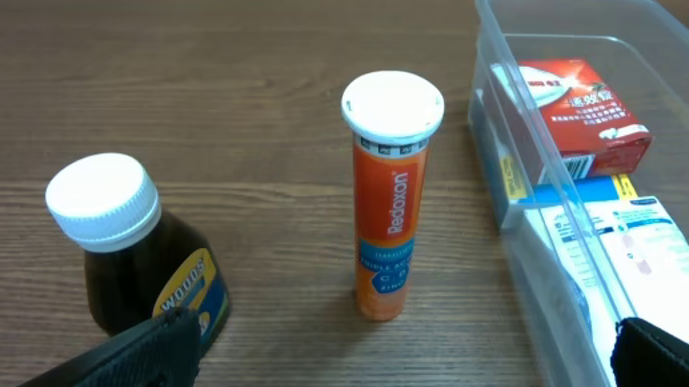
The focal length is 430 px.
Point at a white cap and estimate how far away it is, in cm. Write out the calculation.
Position in the image: (103, 203)
Endpoints: (77, 160), (133, 244)
Size in pixels = sqrt((133 - 77)^2 + (244 - 160)^2) = 101 px
Real size: about 3.4 cm
Depth = focal length * real size / size in pixels = 430 * 3.4 / 101 = 14.5 cm
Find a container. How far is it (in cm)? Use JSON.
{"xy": [668, 74], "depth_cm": 30.4}
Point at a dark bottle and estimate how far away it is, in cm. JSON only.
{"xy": [151, 266], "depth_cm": 15.9}
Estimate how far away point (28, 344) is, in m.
0.212
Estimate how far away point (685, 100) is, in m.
0.290
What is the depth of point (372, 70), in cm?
40.0
